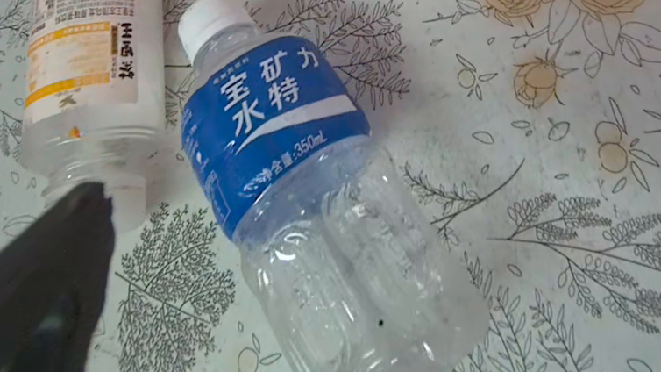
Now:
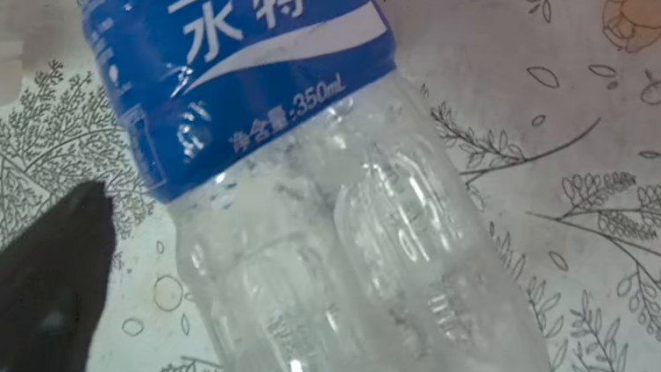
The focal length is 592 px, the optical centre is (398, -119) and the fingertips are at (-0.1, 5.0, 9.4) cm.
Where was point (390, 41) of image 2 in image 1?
[362, 117]
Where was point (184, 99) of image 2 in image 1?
[235, 158]
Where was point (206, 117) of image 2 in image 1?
[247, 165]
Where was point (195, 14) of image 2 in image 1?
[238, 109]
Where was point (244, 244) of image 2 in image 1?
[276, 240]
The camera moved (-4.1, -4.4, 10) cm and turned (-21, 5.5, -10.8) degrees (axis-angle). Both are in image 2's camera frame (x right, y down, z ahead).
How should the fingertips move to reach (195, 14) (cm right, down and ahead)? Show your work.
Same point in image 1: (238, 109)
Lens distortion: small, but non-square pixels can throw off triangulation
Estimated depth: about 12.0 cm
Right of the camera: about -4.1 cm
Down from the camera: about 2.5 cm
Offset = (right, down, depth) - fingertips = (-4.1, 2.5, 12.0) - (-0.1, 5.0, 9.4) = (-4.0, -2.5, 2.6) cm
Between the fingers? no
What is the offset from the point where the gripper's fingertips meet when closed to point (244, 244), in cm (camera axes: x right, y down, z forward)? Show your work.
Same point in image 1: (276, 240)
Lens distortion: small
Corrected for the turn = (276, 240) rotated by (21, -5.5, 10.8) degrees = (195, -36)
Parallax in y = -36 - 244 = -280 px
Pixels from centre = -36 - (-119) = 83 px
Depth = (focal length * move down - pixels from centre * move ahead) / parallax = (592 * (-4.4) - 83 * 10) / (-280) = (-2604.8 - 830) / (-280) = -3434.8 / (-280) = 12.3 cm
Right of the camera: about -3.2 cm
Down from the camera: about 7.1 cm
Offset = (right, down, depth) - fingertips = (-3.2, 7.1, 12.3) - (-0.1, 5.0, 9.4) = (-3.1, 2.1, 2.9) cm
Between the fingers? no
